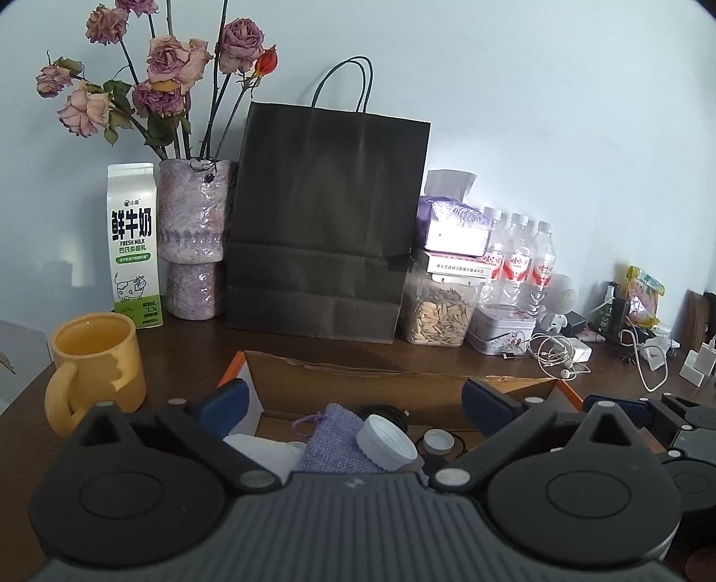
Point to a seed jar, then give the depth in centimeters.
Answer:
[437, 313], 49.3 centimeters

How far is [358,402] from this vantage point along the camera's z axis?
0.990ft

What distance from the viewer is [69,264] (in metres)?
0.515

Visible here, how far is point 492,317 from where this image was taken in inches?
19.64

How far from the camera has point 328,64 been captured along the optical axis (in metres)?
0.454

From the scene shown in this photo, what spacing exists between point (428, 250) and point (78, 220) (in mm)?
668

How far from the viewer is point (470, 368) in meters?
0.461

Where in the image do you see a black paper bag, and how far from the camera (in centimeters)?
(322, 214), 44.4 centimeters

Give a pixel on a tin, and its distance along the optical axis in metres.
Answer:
(503,330), 0.495 metres

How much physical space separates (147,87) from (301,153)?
0.227 meters

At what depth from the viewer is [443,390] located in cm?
30.2

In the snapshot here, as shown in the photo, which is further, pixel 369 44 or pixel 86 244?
pixel 86 244

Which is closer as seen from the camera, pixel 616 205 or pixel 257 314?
pixel 257 314

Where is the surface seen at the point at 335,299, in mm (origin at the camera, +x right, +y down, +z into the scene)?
(-29, 1, 478)

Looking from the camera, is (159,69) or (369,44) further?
(369,44)

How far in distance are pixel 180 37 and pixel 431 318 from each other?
659 millimetres

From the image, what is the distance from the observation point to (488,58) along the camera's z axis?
18.27 inches

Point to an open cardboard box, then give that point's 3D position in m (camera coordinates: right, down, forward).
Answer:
(358, 385), at (0.002, 0.078, 0.296)

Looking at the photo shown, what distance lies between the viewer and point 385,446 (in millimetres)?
183

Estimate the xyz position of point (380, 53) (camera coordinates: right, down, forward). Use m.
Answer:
(0.042, -0.415, 0.453)

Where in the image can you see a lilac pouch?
[331,434]

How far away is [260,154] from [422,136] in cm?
21.9

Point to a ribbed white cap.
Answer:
(387, 443)
